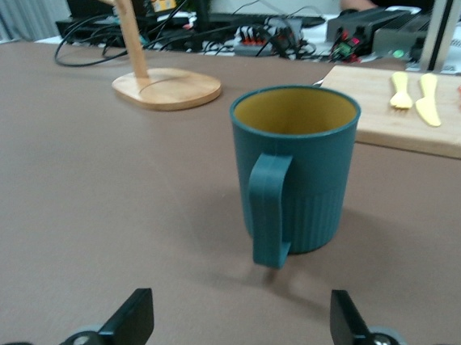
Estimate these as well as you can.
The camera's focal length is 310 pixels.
> Horizontally speaking, is the handle at (270, 168) right of the tool tip?
A) No B) Yes
B
> In gripper-forward terms, how far away is the cup at (295, 183) from the tips?
A) 8.6 cm B) 4.9 cm C) 2.8 cm
C
> How much should the claw move across and up or down to aim at the cup at (295, 183)?
A) left 3.1 cm, down 6.4 cm B) left 3.1 cm, up 6.4 cm C) right 3.1 cm, up 6.4 cm D) right 3.1 cm, down 6.4 cm
C
